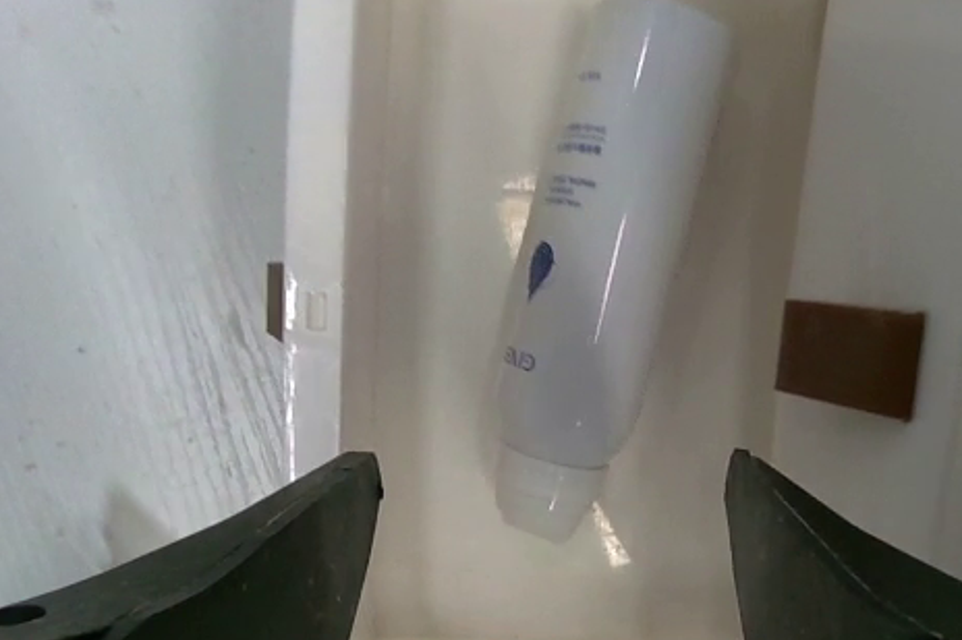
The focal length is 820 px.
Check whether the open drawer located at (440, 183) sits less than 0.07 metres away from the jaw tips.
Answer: No.
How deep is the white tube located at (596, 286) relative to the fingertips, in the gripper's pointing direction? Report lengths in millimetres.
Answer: 80 millimetres.
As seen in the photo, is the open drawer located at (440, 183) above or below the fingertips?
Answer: Above.
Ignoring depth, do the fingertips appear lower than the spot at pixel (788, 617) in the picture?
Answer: No.
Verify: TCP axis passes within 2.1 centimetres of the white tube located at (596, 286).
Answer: No.
